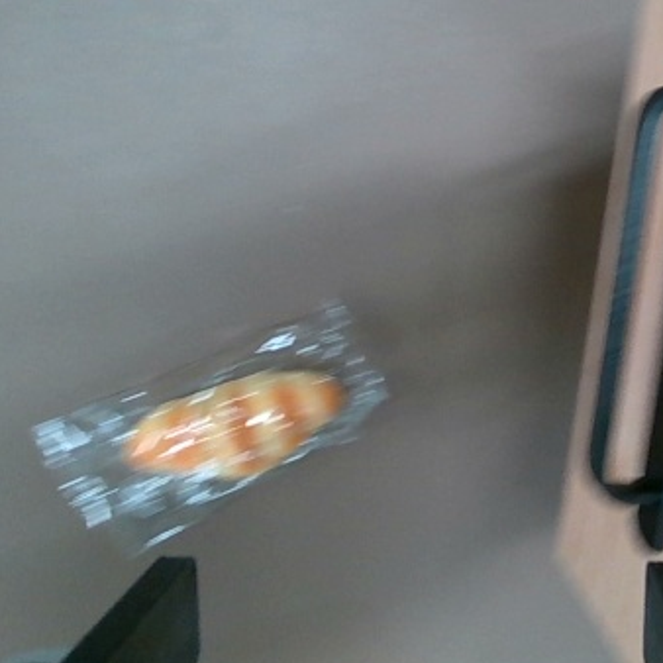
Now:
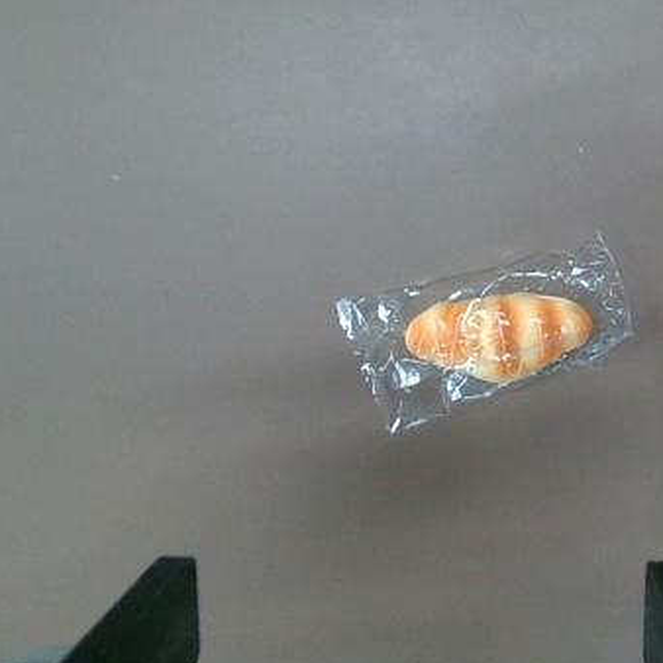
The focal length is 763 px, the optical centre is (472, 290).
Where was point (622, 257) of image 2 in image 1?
[365, 316]
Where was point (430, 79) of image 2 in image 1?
[99, 156]
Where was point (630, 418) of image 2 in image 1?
[399, 475]
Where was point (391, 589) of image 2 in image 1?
out of view
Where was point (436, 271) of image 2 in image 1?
[154, 368]
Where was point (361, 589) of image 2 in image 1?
out of view
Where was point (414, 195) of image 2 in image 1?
[109, 290]
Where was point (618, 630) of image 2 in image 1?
out of view
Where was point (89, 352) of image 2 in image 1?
out of view
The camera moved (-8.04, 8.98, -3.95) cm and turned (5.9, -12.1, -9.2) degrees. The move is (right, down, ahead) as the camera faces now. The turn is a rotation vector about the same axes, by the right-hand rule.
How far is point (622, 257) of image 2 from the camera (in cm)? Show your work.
In image 1: (365, 316)
Lens distortion: small
With the camera's turn undone = (365, 316) rotated by (-5.9, 12.1, 9.2) degrees = (517, 390)
Disparity in y = 390 - 257 = 133 px
Pixels from centre = 390 - 290 = 100 px
Depth = (focal length * move down - pixels from centre * move ahead) / disparity = (763 * 8.98 - 100 * (-3.95)) / 133 = (6851.74 - (-395)) / 133 = 7246.74 / 133 = 54.5 cm
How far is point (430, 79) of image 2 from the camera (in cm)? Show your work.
In image 1: (99, 156)
Lens distortion: small
With the camera's turn undone = (99, 156) rotated by (-5.9, 12.1, 9.2) degrees = (303, 202)
Disparity in x = 303 - 430 = -127 px
Pixels from centre = 303 - 472 = -169 px
Depth = (focal length * move right - pixels from centre * move ahead) / disparity = (763 * (-8.04) - (-169) * (-3.95)) / (-127) = (-6134.52 - 667.55) / (-127) = -6802.07 / (-127) = 53.6 cm
